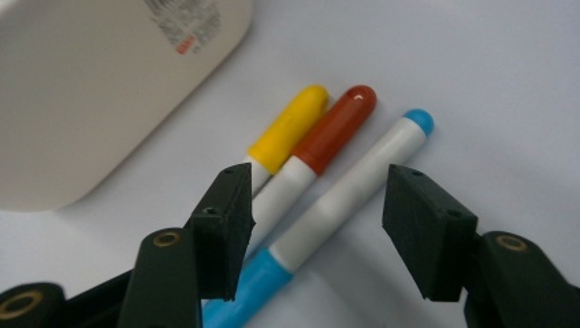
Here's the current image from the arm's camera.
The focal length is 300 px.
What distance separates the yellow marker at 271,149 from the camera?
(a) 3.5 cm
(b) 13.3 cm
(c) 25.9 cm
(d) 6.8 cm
b
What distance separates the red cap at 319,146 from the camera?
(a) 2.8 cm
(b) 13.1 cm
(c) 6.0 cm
b
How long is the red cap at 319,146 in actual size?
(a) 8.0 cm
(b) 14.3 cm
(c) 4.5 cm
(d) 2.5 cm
c
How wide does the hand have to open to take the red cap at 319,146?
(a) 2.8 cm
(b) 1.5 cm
b
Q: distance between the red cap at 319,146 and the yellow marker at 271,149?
2.1 cm
